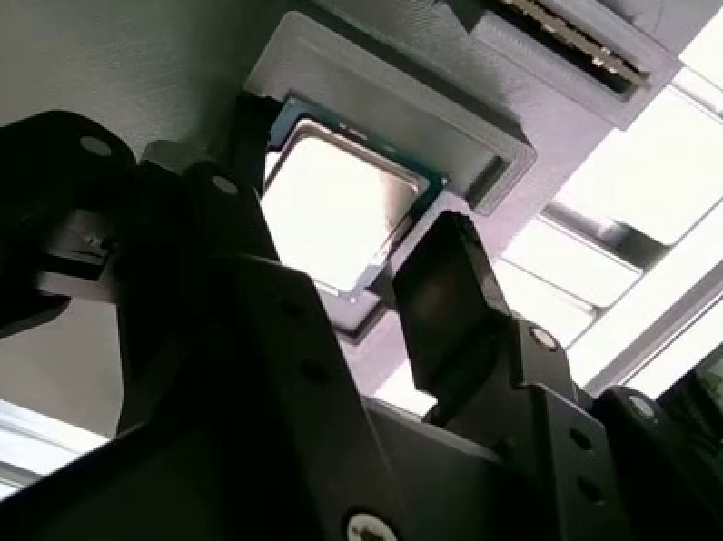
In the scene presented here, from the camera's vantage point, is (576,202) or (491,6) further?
(576,202)

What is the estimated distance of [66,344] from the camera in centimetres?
17.9

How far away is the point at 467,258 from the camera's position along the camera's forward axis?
13.7 cm

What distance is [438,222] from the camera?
0.150 m

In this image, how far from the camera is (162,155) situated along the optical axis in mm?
120

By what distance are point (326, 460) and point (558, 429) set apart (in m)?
0.039

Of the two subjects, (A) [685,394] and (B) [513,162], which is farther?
(A) [685,394]

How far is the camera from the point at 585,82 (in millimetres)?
124

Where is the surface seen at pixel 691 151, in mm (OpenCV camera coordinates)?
(76, -28, 171)

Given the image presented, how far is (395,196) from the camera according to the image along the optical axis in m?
0.147

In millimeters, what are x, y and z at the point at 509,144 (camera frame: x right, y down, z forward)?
(29, -25, 144)

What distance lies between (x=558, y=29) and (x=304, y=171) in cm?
5.3

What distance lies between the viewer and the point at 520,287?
0.191m

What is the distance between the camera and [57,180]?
9.3cm

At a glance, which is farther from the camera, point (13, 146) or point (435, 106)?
point (435, 106)

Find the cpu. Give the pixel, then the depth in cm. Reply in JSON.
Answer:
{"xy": [338, 200], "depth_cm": 14.6}

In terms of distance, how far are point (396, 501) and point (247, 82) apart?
8.7 cm

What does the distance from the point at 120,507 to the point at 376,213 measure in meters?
0.095
